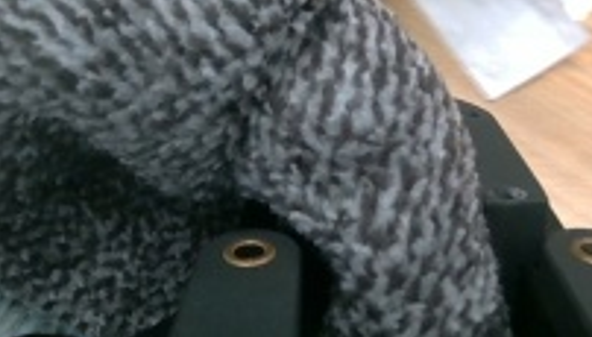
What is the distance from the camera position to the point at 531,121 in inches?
7.19

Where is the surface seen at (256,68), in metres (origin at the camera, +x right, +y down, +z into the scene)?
(-0.004, -0.011, 0.073)

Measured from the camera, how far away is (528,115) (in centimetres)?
18.3

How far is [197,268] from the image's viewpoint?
7.2cm

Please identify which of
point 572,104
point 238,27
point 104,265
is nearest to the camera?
point 238,27

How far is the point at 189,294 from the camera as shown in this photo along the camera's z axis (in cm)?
6.8

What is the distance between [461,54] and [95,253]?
136mm

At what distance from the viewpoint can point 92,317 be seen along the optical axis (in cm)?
9.4

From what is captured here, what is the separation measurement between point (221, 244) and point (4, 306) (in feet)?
0.117

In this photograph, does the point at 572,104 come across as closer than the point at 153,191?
No

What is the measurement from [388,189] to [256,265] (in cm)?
1.7

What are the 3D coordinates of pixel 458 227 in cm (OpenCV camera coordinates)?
(1.9, 0.7, 7.4)

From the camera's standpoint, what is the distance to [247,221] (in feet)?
0.291

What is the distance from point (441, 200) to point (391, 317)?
14mm

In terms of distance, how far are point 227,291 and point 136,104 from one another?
0.075 ft

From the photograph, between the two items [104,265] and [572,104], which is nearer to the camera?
[104,265]

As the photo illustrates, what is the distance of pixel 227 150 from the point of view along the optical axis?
0.079 m

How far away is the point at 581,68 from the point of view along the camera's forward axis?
18.7cm

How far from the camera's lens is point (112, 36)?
0.227 ft

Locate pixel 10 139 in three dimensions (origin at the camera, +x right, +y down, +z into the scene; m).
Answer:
(-0.033, -0.004, 0.075)

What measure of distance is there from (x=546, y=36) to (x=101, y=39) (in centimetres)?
16.0

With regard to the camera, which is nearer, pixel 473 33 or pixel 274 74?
pixel 274 74

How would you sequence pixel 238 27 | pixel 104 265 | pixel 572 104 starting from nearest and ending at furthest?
pixel 238 27, pixel 104 265, pixel 572 104
